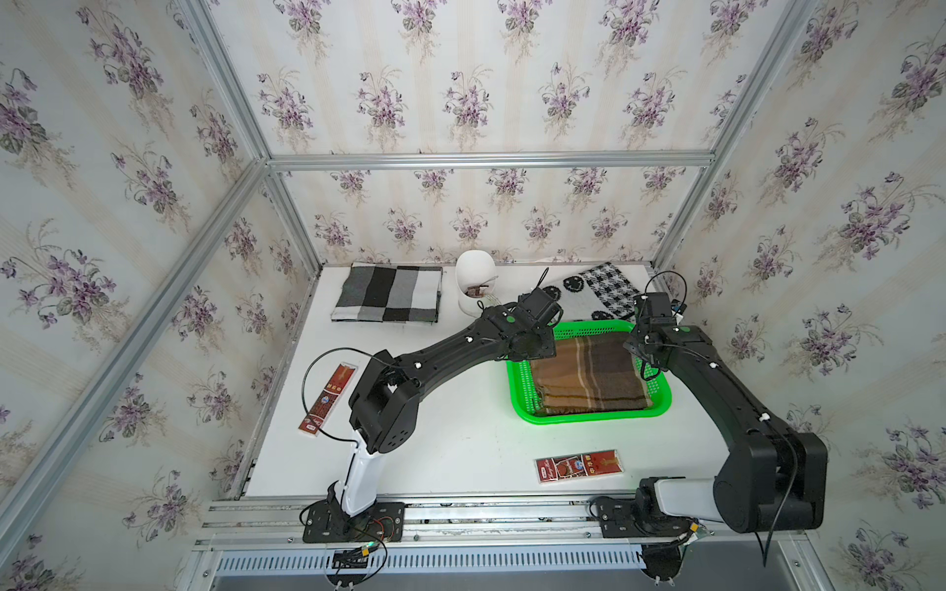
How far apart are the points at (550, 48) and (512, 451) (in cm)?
92.4
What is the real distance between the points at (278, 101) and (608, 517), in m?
1.196
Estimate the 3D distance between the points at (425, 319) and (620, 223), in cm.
69.7
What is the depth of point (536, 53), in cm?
81.0
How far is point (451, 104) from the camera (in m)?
0.892
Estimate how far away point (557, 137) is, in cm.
95.9
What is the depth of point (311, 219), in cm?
112.1
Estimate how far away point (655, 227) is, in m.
1.182
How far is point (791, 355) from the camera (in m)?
0.777
